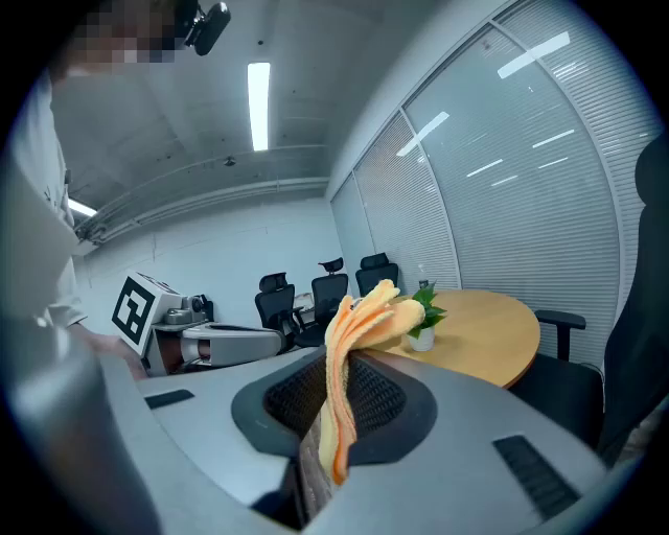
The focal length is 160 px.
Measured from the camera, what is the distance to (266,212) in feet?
9.304

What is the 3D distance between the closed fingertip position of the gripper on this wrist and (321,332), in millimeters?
1583

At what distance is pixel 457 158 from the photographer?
0.826 m

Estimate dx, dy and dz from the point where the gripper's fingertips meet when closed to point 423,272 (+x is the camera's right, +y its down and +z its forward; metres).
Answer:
(0.600, -0.014, 0.901)

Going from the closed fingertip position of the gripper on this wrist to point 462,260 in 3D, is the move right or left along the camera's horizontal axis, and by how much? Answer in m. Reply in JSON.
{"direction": "right", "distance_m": 0.948}

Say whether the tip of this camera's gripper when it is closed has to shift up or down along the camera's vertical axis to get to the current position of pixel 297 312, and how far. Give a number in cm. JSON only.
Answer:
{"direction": "down", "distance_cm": 45.8}

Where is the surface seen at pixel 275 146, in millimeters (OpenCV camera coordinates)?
(-909, -1750, 1887)

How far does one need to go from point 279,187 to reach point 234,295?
2.095m

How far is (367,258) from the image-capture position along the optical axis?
1.907 meters

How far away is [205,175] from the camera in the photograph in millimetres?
2123

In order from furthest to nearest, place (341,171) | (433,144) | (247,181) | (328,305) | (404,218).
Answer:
(247,181), (341,171), (328,305), (404,218), (433,144)

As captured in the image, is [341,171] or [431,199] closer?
[431,199]

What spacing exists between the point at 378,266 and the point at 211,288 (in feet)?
9.348

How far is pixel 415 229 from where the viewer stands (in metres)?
1.382

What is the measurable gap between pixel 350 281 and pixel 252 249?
194.3 cm

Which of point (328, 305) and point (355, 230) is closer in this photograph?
point (328, 305)

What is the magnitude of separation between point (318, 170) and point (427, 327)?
3.512 metres

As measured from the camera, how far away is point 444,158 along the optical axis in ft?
2.998

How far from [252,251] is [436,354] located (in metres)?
3.009

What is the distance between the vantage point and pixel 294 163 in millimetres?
2704

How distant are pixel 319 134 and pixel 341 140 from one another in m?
0.840

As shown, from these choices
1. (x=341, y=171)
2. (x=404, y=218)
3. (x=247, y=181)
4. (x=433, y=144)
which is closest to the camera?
(x=433, y=144)

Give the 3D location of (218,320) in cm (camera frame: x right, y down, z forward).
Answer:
(-213.3, 96.6, 236.2)

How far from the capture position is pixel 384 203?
5.542ft

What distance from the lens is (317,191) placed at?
3.185 meters

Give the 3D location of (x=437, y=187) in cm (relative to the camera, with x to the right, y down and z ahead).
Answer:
(78.8, -62.6, 105.0)

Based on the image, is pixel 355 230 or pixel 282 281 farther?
pixel 355 230
